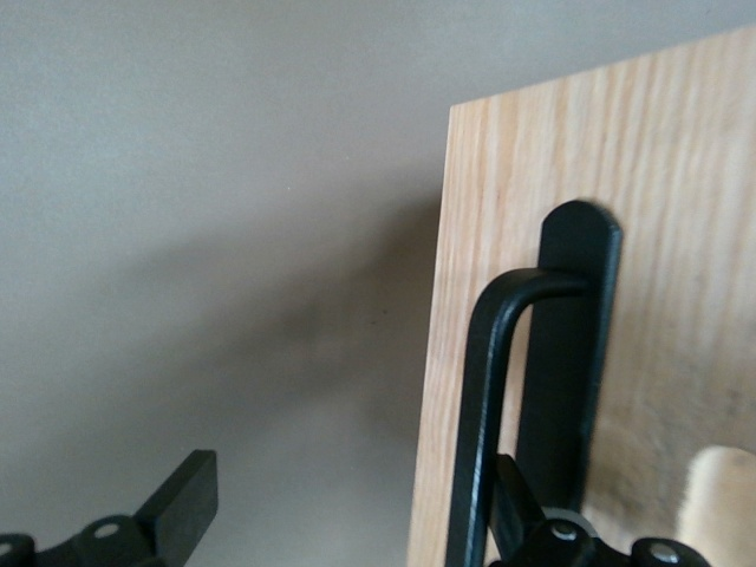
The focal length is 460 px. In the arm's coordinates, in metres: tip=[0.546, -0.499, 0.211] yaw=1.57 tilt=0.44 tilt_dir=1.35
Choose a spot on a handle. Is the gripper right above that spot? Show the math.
Handle: pixel (480, 401)
Going straight down, the gripper lands at: (249, 296)
Gap right in the picture ≈ 0.027 m
Gap up in the picture ≈ 0.028 m (measured in the arm's xy plane; from this camera angle, the point appears below the landing spot)
Picture right, in the arm's axes = (cos(yaw), sin(yaw)) = (cos(1.57), sin(1.57)) = (0.001, 1.000)
Picture up, in the arm's axes = (-sin(yaw), cos(yaw)) = (-1.000, 0.001)
Move = gap right × picture right + gap up × picture up = 0.027 × (0.001, 1.000) + 0.028 × (-1.000, 0.001) = (-0.028, 0.027) m
Target = tip + move = (0.546, -0.499) + (-0.028, 0.027) = (0.518, -0.472) m
Distance to move = √((-0.028)² + 0.027²) = 0.039 m
Lined up (within 0.02 m)? 0.039 ≥ 0.02, so no
